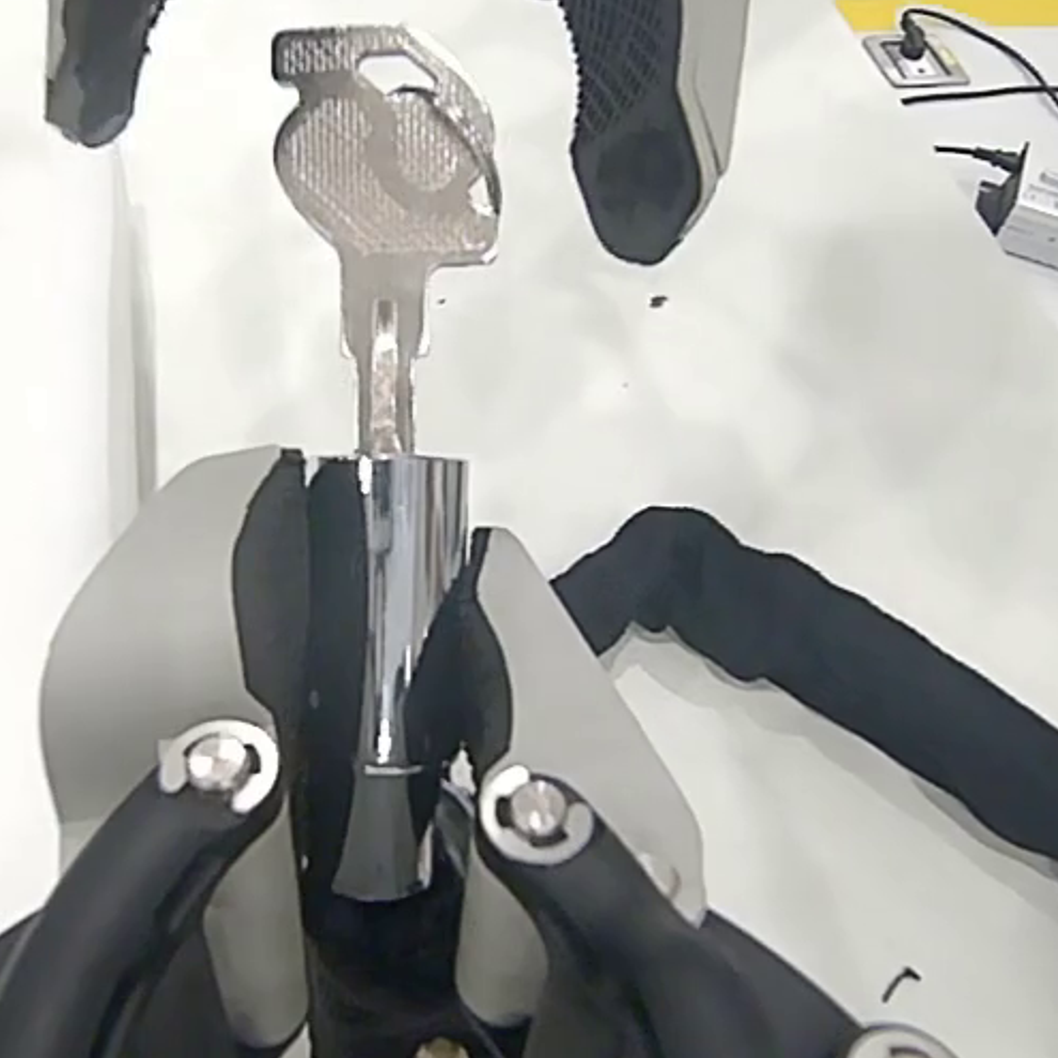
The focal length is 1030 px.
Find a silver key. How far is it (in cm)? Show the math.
Pixel: (390, 178)
Edges: (381, 25), (400, 455)
Span in pixels = sqrt((400 - 381)^2 + (455 - 25)^2) = 430 px
Actual span: about 4.7 cm
Depth = focal length * actual span / span in pixels = 1030 * 4.7 / 430 = 11.3 cm
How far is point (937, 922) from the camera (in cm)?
21.1
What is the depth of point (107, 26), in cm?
11.5
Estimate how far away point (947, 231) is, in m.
0.345
